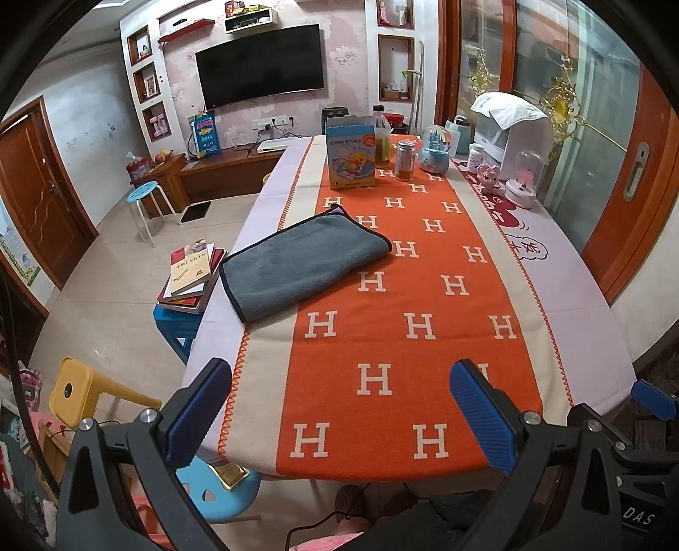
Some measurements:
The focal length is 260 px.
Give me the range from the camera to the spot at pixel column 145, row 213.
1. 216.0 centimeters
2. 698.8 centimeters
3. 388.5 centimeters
1.
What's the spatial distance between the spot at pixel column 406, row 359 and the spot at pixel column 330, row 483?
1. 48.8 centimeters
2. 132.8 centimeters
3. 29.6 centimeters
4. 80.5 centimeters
4.
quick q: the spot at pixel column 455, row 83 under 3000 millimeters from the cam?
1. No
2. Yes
2.
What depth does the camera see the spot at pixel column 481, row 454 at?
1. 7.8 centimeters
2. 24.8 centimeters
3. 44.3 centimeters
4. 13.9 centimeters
2.
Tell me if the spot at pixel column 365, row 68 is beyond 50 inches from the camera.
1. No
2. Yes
2.
